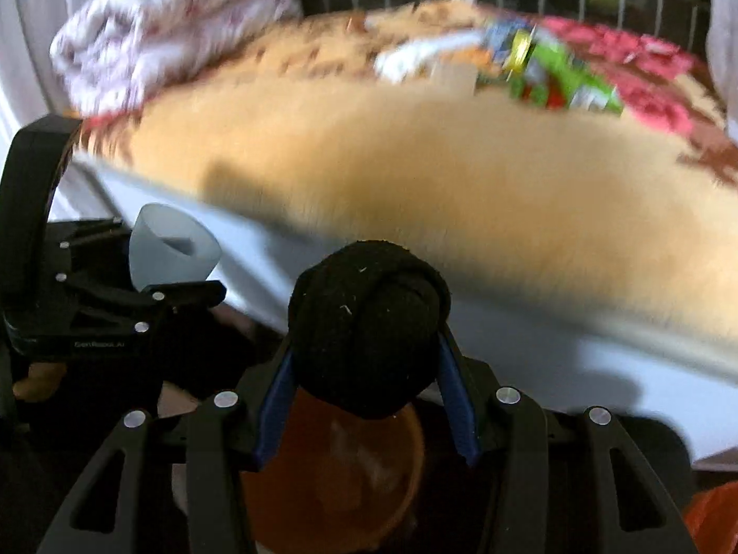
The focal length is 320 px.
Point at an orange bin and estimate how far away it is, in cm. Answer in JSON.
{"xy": [334, 487], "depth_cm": 41.9}
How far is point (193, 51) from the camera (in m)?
0.47
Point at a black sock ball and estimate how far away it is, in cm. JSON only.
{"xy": [371, 324], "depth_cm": 10.2}
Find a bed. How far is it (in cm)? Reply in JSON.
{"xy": [470, 187], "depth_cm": 16.6}
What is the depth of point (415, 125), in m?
0.20
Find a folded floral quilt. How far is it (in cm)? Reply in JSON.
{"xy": [176, 14], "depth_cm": 39.4}
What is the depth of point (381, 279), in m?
0.11
